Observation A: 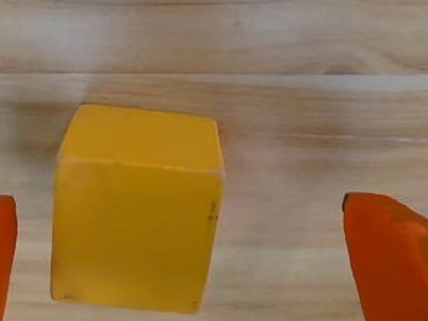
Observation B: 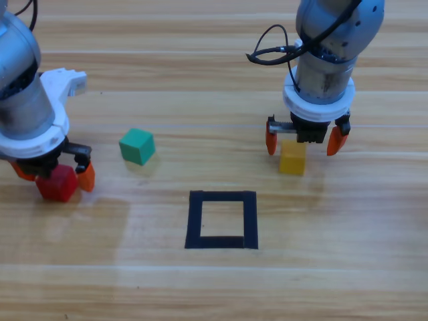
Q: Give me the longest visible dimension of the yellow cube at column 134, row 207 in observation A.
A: 5.3 centimetres.
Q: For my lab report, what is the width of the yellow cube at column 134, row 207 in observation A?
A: My estimate is 3.8 centimetres.
